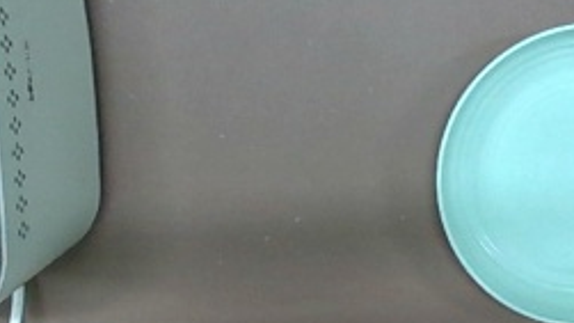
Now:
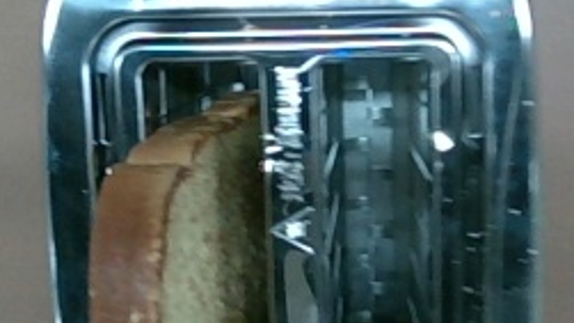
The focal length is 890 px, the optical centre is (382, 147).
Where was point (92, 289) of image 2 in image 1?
out of view
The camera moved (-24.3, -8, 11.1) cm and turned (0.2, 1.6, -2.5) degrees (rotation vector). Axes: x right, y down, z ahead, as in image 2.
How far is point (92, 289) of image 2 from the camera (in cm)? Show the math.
Same point in image 1: out of view, so can't triangulate
Depth by eye ~ 22.7 cm
